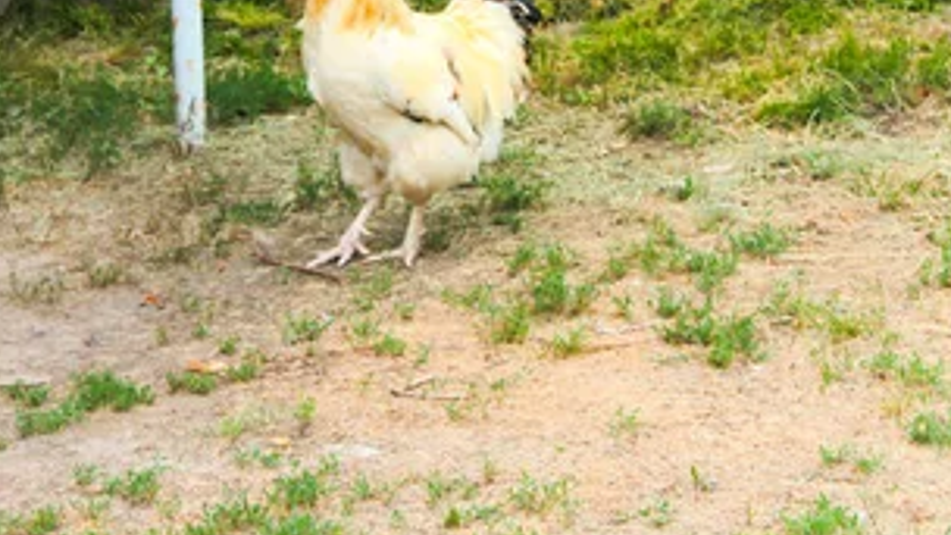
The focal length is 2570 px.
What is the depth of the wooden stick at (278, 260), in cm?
682.8
